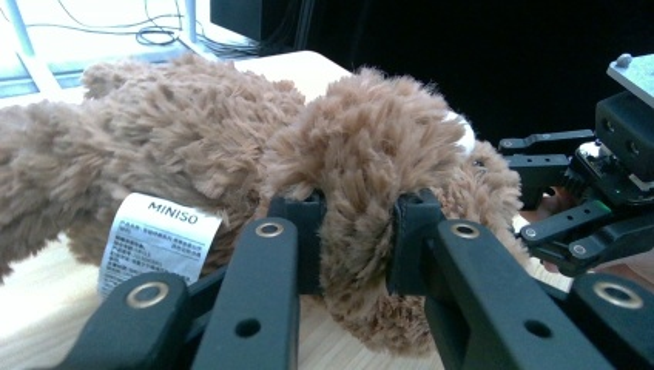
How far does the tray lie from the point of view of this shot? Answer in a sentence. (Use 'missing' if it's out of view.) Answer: missing
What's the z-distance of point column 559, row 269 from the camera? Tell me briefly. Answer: Estimated at 0.178 metres.
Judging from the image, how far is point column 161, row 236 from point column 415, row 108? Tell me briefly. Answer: Close to 0.092 metres.
